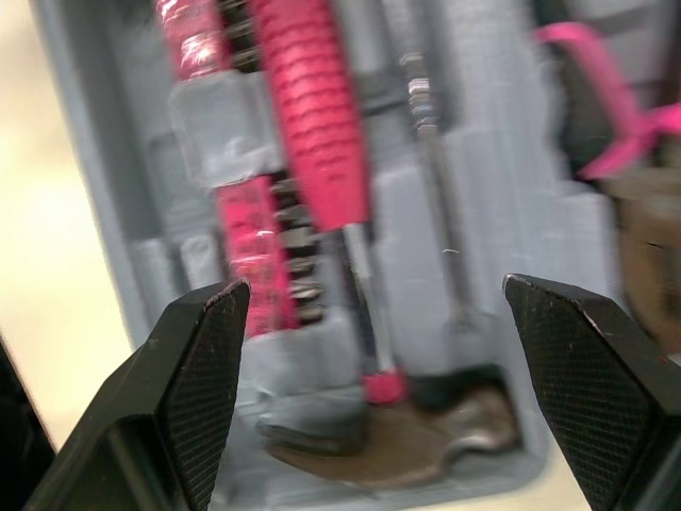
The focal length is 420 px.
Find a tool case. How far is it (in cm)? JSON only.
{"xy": [537, 223], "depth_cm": 11.6}
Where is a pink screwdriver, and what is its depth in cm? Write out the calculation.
Pixel: (305, 66)
Edges: (307, 205), (369, 189)
Size in pixels = √((369 - 307)² + (205 - 189)²) = 64 px
Real size ≈ 1.9 cm
Depth = focal length · real size / size in pixels = 420 · 1.9 / 64 = 12.5 cm
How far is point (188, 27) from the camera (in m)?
0.118
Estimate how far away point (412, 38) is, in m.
0.118
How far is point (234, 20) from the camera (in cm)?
11.9
